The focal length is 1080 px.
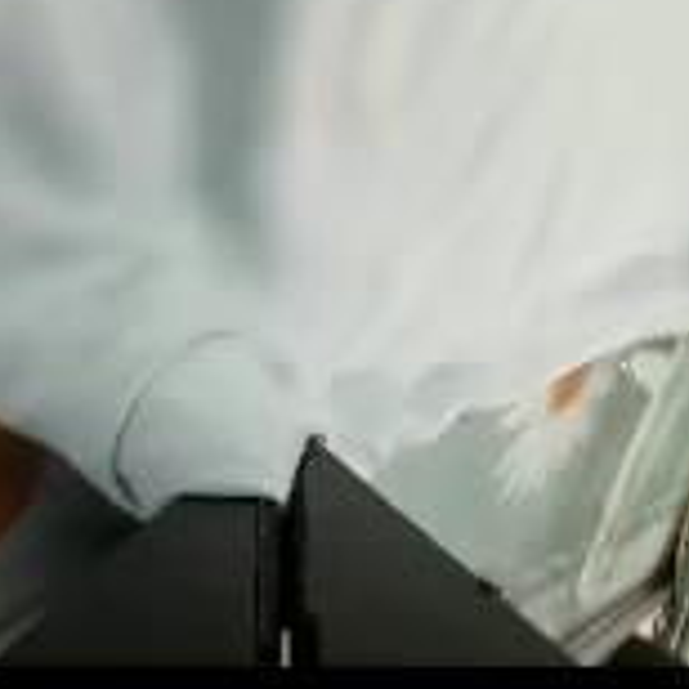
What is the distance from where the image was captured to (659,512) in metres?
0.73

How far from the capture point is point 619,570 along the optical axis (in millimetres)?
698

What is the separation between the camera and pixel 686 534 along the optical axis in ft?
2.59

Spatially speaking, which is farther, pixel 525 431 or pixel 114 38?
pixel 525 431

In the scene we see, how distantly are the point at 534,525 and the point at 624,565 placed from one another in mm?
213

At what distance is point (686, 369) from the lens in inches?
24.67

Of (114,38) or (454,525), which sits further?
(454,525)

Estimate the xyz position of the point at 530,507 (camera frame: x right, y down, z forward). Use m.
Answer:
(0.085, 0.075, 0.501)

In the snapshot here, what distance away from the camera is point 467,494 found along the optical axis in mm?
430

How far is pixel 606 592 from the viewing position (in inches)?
27.22

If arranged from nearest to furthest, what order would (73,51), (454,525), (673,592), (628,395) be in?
(73,51)
(454,525)
(628,395)
(673,592)

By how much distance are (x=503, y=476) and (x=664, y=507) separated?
1.043ft

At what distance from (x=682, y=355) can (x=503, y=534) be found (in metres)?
0.18

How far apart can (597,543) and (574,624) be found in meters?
0.06

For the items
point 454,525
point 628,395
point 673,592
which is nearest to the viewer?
point 454,525

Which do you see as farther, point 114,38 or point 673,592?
point 673,592

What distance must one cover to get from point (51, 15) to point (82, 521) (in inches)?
4.70

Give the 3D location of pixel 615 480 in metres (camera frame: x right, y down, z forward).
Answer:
(0.149, 0.075, 0.602)

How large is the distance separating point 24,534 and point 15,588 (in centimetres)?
1.4

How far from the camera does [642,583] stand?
0.76 meters

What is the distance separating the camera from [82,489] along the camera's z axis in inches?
9.39

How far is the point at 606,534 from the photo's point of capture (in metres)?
0.64

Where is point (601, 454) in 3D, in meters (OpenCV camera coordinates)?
(0.132, 0.056, 0.560)
